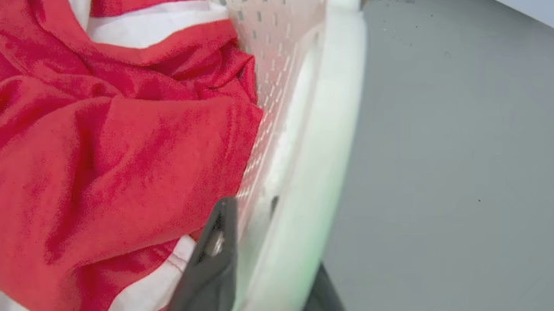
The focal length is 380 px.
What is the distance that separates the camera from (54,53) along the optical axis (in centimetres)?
20.3

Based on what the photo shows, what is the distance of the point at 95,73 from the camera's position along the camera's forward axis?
208 mm

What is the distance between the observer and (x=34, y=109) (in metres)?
0.184

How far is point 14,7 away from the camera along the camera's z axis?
19.9 centimetres

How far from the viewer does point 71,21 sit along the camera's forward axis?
0.200 metres
